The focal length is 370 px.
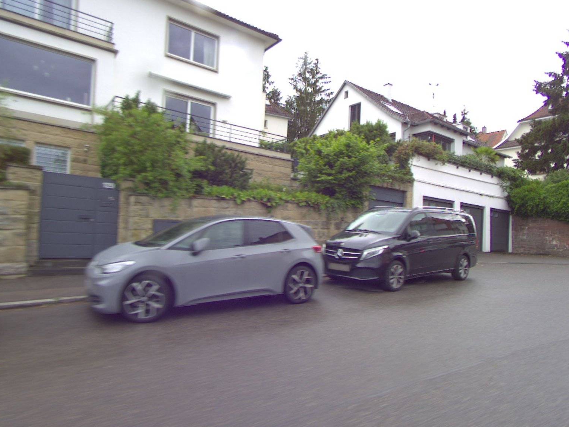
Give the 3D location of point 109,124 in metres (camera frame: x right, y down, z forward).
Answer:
(-4.88, -2.37, 9.97)

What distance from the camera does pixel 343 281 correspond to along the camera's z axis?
8.86m

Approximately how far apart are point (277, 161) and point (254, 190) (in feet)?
15.9

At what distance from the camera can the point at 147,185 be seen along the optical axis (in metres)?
9.97

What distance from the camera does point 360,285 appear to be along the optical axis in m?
8.60

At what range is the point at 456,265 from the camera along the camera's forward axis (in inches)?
400

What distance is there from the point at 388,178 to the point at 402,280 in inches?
233

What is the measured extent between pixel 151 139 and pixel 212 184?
2362 mm

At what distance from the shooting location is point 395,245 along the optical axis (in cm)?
824

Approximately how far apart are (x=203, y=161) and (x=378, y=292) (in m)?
6.20

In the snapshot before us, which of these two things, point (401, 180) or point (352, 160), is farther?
point (401, 180)

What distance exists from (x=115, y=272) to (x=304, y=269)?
3.32m

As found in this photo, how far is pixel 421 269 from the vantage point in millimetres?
9182

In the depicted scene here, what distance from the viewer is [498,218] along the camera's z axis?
22196 millimetres

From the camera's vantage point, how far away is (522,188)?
21.2 meters

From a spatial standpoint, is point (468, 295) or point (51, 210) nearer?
point (468, 295)

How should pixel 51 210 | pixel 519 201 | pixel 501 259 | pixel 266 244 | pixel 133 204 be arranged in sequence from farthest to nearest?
pixel 519 201 → pixel 501 259 → pixel 133 204 → pixel 51 210 → pixel 266 244

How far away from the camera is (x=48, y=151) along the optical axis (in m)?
12.3

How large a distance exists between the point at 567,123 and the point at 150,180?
2782cm

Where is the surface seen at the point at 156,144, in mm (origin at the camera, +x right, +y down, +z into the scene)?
(-3551, -1844, 9942)

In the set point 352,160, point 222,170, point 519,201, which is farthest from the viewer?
point 519,201

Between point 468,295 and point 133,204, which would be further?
point 133,204

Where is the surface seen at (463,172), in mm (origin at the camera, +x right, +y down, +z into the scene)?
(9355, -2087, 19915)
